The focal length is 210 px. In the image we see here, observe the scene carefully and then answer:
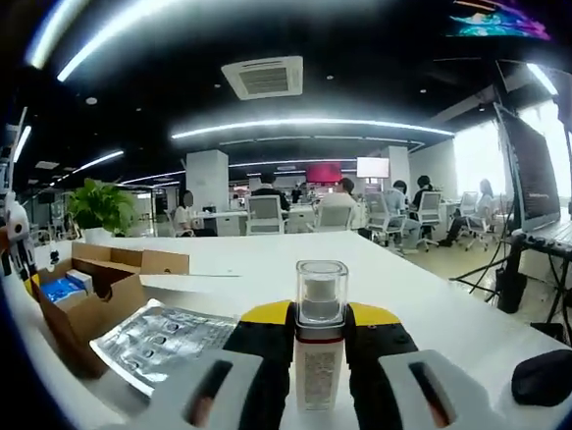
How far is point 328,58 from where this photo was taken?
192.4 cm

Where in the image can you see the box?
(100, 301)

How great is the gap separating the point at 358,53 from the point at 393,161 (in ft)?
11.600

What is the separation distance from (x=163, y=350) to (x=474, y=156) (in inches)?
201.68

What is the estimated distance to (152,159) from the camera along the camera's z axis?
462.3 centimetres

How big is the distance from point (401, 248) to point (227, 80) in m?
3.558

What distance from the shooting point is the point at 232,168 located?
5085 millimetres

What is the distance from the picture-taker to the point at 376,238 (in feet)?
10.386

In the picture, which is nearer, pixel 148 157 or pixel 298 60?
pixel 298 60

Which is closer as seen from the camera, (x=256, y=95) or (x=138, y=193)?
(x=256, y=95)

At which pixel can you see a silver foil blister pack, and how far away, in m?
[159, 336], 0.142 m

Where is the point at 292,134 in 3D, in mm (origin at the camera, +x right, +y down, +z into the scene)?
(131, -1889, 4638)

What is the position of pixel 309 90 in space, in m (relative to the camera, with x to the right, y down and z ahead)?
(0.301, -1.858, 2.679)

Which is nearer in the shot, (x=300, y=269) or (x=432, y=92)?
(x=300, y=269)

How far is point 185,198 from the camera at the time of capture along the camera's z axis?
300.3 centimetres

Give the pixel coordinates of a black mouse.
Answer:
(546, 377)

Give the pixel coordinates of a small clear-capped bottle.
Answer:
(321, 289)

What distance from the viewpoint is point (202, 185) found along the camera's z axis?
16.262 ft

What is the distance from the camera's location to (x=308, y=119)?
11.914 feet

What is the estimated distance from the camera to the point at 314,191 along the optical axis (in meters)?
3.448

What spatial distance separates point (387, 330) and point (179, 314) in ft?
0.673
